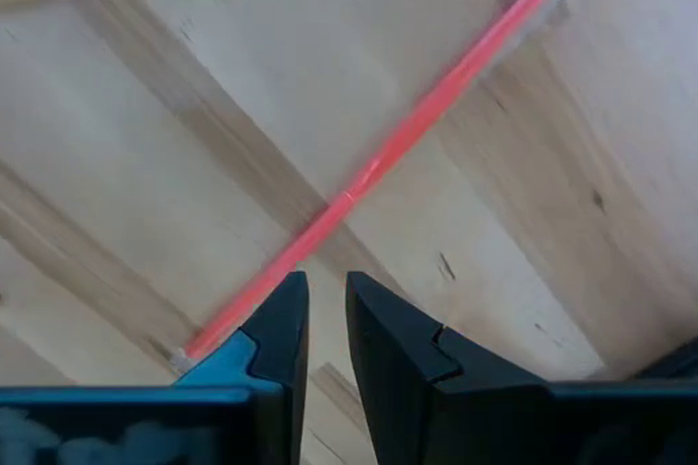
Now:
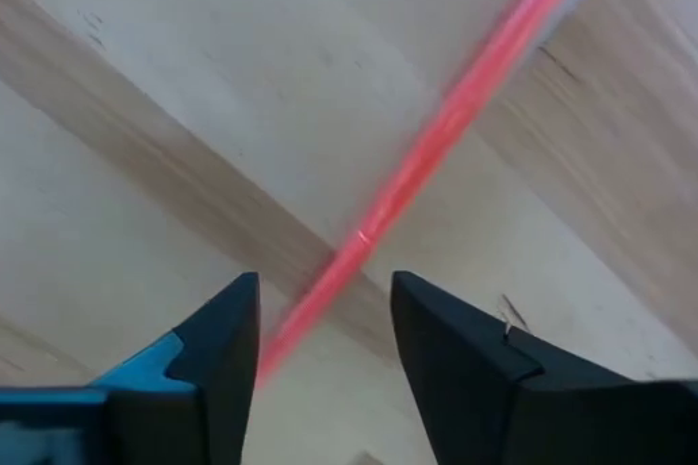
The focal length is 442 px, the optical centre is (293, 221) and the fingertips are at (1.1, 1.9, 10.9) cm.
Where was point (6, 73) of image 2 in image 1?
[120, 51]
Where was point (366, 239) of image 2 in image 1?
[351, 200]
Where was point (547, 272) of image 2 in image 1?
[472, 241]
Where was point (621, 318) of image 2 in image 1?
[521, 283]
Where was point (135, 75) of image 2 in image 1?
[209, 63]
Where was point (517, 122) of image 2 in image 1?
[459, 130]
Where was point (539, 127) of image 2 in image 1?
[474, 136]
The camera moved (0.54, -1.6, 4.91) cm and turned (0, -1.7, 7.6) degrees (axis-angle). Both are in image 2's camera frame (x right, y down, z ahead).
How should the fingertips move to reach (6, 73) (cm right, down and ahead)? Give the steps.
Match in image 1: (120, 51)
Lens distortion: small
Corrected for the turn = (120, 51) rotated by (0, 1.7, -7.6) degrees = (114, 76)
Shift in x = 114 - 6 = 108 px
Pixels from centre = 114 - 293 = -179 px
Depth = (focal length * move right - pixels from centre * move ahead) / shift = (442 * 0.54 - (-179) * 4.91) / 108 = (238.68 - (-878.89)) / 108 = 1117.57 / 108 = 10.3 cm
Right of the camera = (x - centre x) * depth / focal length = (6 - 293) * 10.3 / 442 = -6.7 cm
Down from the camera = (y - centre y) * depth / focal length = (73 - 221) * 10.3 / 442 = -3.4 cm
From the fingertips = (right, down, depth) - fingertips = (-6.7, -3.4, 10.3) - (1.1, 1.9, 10.9) = (-7.8, -5.3, -0.6) cm
If I closed now, would that point be between the fingertips? no
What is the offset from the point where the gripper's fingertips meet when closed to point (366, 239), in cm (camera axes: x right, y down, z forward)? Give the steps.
Match in image 1: (351, 200)
Lens distortion: small
Corrected for the turn = (351, 200) rotated by (0, 1.7, -7.6) degrees = (361, 192)
Shift in y = 192 - 239 = -47 px
Pixels from centre = 192 - 221 = -29 px
Depth = (focal length * move down - pixels from centre * move ahead) / shift = (442 * (-1.6) - (-29) * 4.91) / (-47) = (-707.2 - (-142.39)) / (-47) = -564.81 / (-47) = 12.0 cm
Right of the camera = (x - centre x) * depth / focal length = (366 - 293) * 12.0 / 442 = 2.0 cm
Down from the camera = (y - centre y) * depth / focal length = (239 - 221) * 12.0 / 442 = 0.5 cm
From the fingertips = (right, down, depth) - fingertips = (2.0, 0.5, 12.0) - (1.1, 1.9, 10.9) = (0.9, -1.4, 1.1) cm
If I closed now, would that point be between the fingertips? maybe
